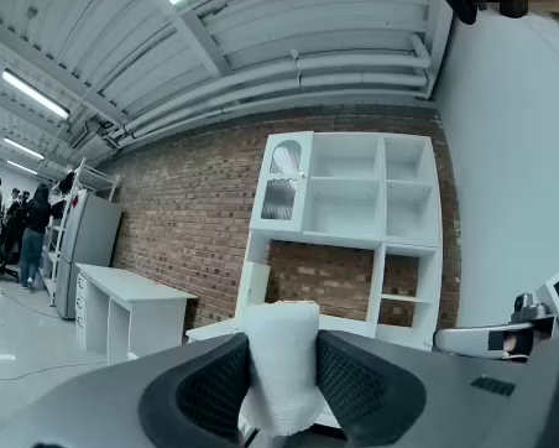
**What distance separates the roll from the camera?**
Approximately 7.6 cm.

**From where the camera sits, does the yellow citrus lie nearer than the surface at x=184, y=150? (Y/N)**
I don't see any yellow citrus in this image.

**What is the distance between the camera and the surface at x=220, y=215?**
Approximately 149.3 cm.

